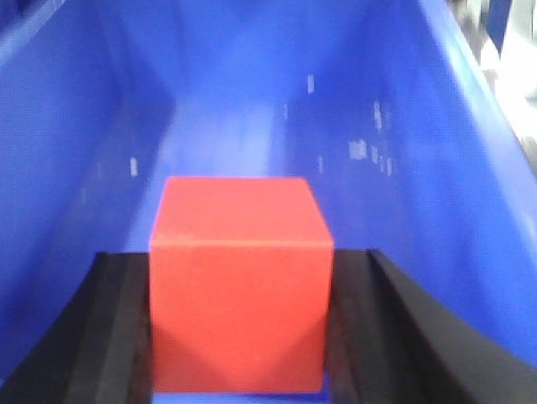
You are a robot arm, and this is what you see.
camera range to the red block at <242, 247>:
99 mm
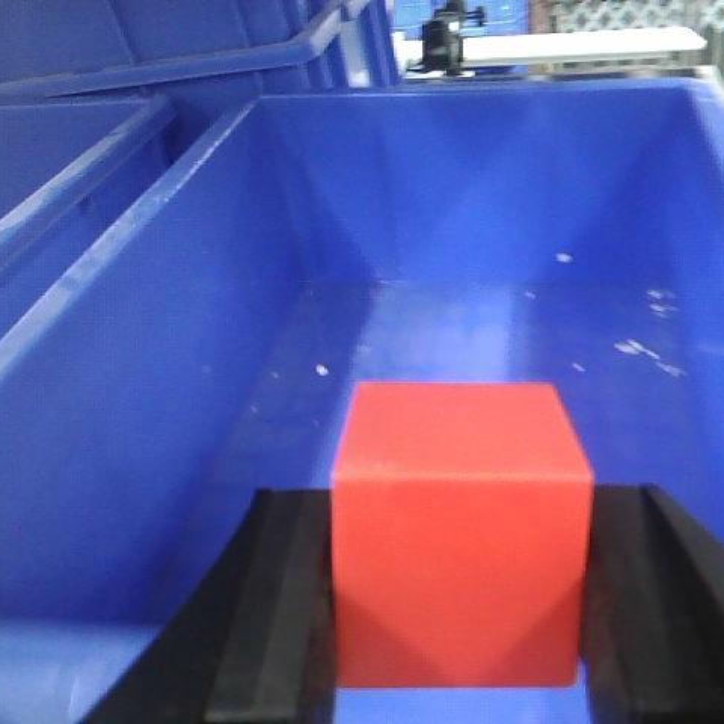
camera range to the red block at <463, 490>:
97 mm
